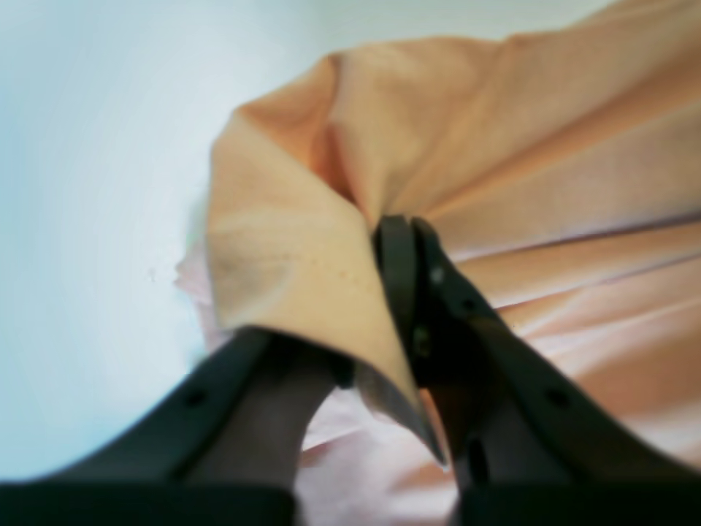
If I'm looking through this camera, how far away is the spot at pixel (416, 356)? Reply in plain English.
Relative to the camera, the spot at pixel (416, 356) sits at a depth of 99mm.

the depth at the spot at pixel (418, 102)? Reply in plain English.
As far as I can tell, the spot at pixel (418, 102) is 126mm from the camera.

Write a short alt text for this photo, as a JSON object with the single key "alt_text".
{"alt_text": "Close-up of dark gripper fingers pinching a fold of peach-orange fabric above a pale surface"}

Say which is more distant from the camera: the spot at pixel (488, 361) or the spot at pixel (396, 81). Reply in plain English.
Out of the spot at pixel (488, 361) and the spot at pixel (396, 81), the one further from the camera is the spot at pixel (396, 81).

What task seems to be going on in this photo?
A gripper seems to be pinching some fabric, perhaps to lift, move or fold it.

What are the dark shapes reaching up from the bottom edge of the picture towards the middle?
They are the fingers of the gripper.

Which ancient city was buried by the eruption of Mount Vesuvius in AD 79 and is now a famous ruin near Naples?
Pompeii

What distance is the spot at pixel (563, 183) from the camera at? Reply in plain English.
The camera is separated from the spot at pixel (563, 183) by 119mm.

